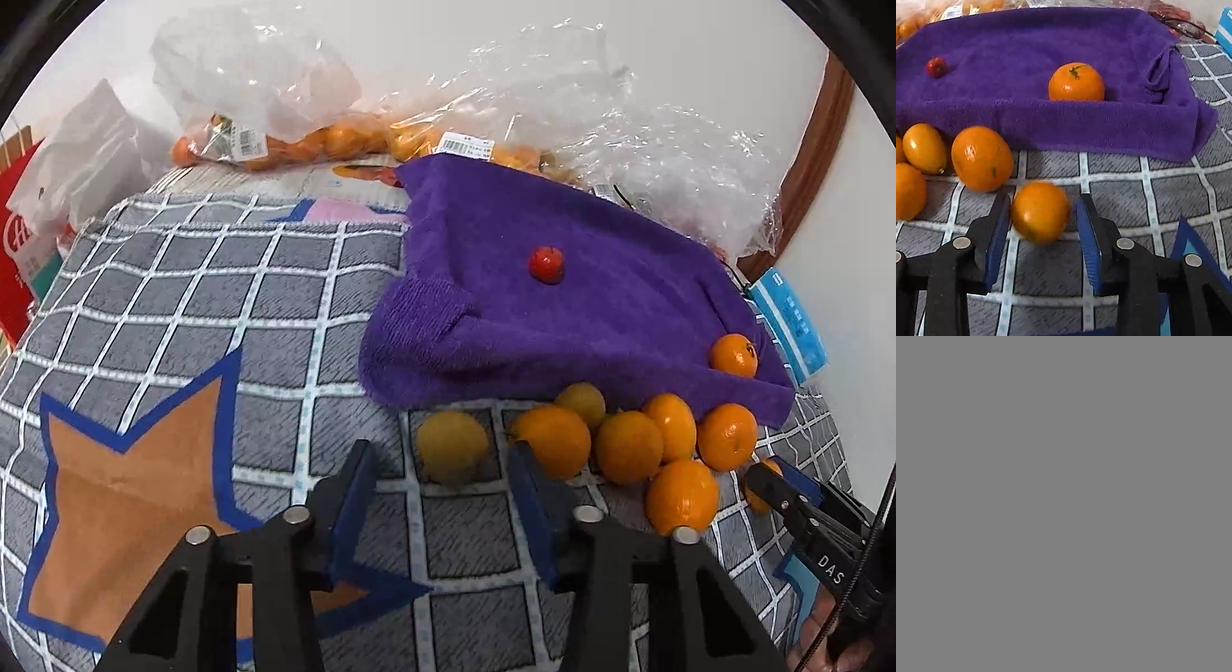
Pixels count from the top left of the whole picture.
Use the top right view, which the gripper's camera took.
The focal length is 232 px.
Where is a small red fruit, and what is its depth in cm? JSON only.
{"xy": [936, 66], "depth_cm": 23.5}
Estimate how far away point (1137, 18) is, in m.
0.248
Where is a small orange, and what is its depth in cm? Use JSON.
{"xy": [1041, 211], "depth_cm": 10.8}
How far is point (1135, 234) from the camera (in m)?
0.118
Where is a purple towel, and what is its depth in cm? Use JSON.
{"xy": [1020, 54], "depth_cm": 25.5}
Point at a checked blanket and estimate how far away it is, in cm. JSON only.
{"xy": [1208, 185], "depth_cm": 12.6}
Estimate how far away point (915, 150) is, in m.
0.148
